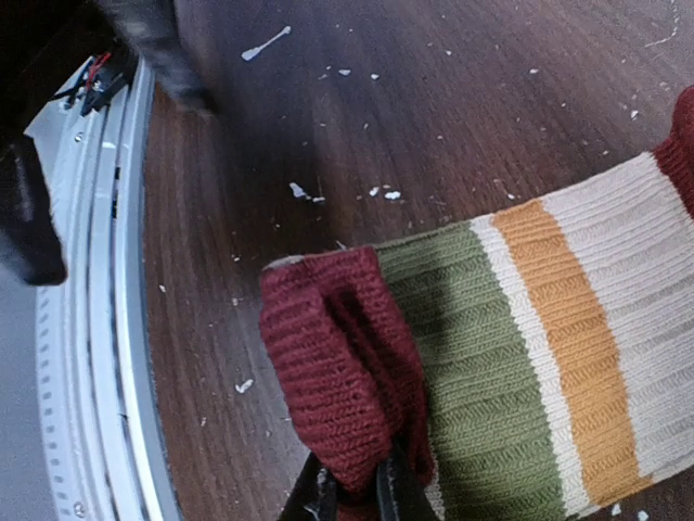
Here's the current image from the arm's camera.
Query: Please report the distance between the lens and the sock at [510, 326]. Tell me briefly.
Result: Somewhere near 0.091 metres.
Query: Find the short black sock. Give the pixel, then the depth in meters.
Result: I can't see the short black sock here.
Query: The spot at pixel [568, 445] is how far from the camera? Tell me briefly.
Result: 0.075 metres, roughly.
